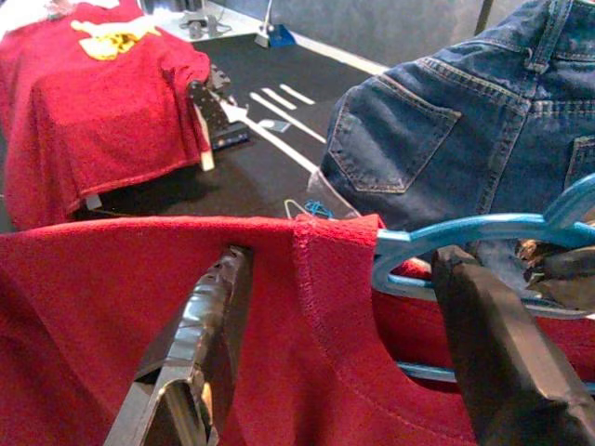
- the surface at (552, 125) depth beyond the surface at (194, 249) (mm): 205
- nearer of the surface at (72, 135) and the surface at (350, 197): surface at (350, 197)
- the surface at (115, 26) range from camera (mm): 1225
